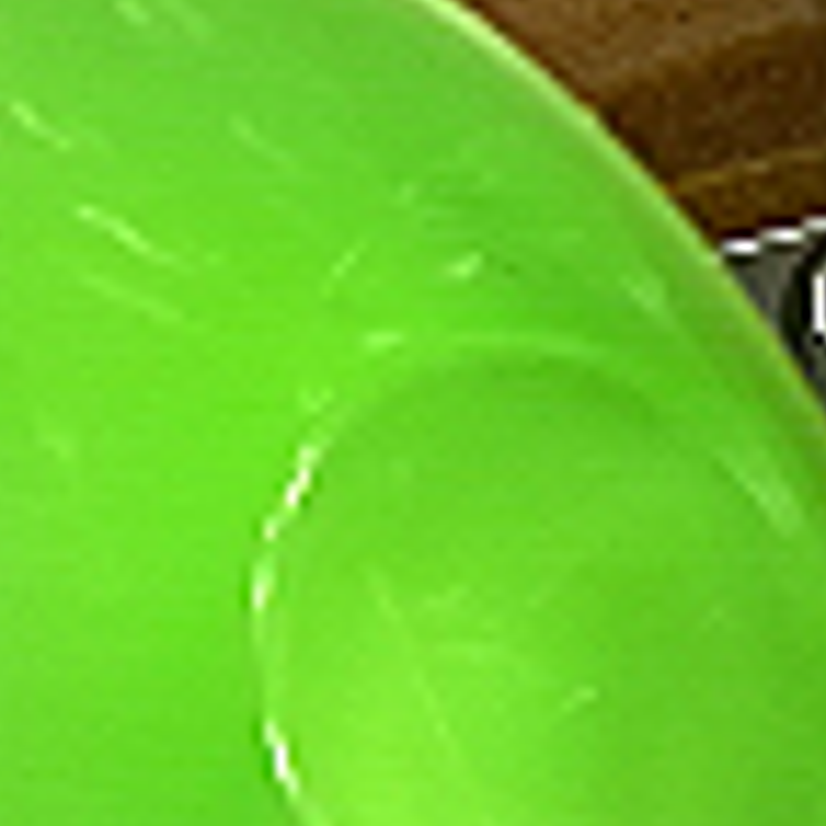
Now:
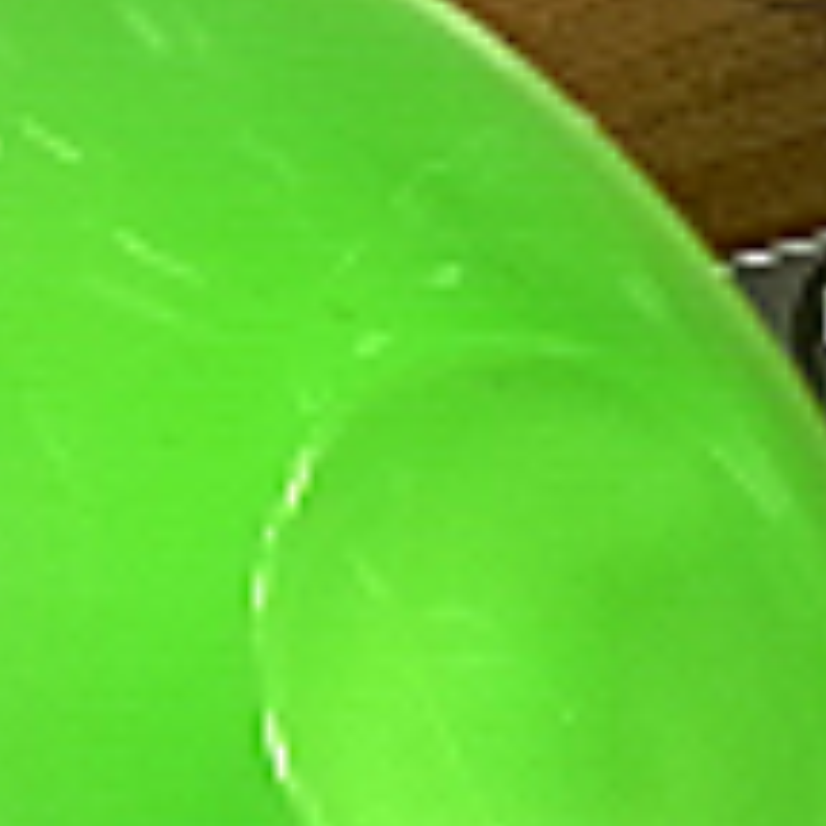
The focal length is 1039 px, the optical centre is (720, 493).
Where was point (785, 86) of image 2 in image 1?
out of view
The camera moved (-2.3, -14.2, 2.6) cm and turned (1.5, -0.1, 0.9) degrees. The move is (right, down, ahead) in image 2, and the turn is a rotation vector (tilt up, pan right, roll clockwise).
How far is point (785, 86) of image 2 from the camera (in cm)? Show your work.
Match in image 1: out of view, so can't triangulate
Depth ≈ 90.6 cm
